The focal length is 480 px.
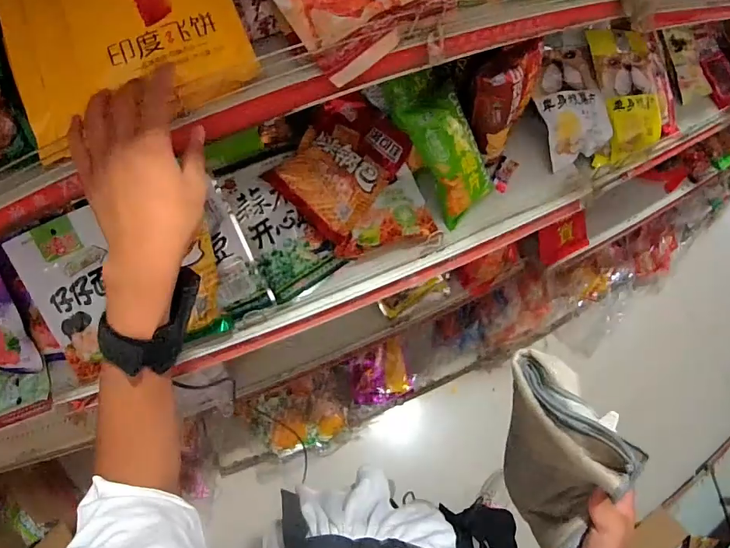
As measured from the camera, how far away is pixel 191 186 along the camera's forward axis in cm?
30.3

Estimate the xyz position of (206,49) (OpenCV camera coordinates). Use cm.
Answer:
(-12.5, -18.0, 34.1)

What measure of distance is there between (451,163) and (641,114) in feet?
1.310

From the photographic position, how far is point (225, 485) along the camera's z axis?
4.188ft

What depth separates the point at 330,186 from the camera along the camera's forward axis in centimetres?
62.3

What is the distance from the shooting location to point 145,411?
0.997 feet

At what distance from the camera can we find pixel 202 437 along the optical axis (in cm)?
120.6

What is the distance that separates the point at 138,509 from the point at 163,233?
193mm

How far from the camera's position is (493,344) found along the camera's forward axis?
1.276 meters

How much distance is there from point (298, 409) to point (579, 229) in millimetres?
794

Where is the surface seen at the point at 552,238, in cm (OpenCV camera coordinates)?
(39.7, -6.8, 95.6)

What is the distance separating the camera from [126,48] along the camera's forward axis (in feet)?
1.043

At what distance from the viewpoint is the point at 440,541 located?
1.504ft

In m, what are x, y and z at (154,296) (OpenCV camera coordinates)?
(-0.133, 0.016, 0.284)

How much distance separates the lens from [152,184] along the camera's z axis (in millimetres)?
281
